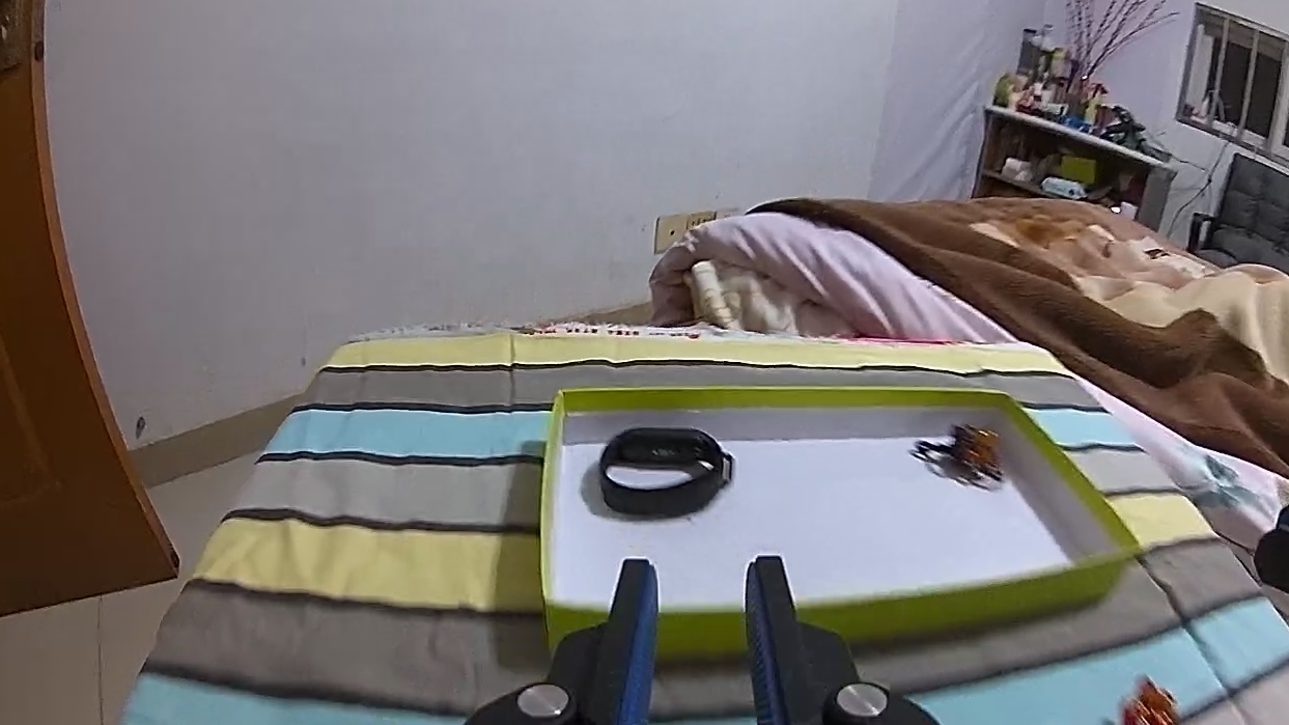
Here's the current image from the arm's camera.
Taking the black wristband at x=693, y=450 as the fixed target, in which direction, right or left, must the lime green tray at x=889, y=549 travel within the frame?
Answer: left
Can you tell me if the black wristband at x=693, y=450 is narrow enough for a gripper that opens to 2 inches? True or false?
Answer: false
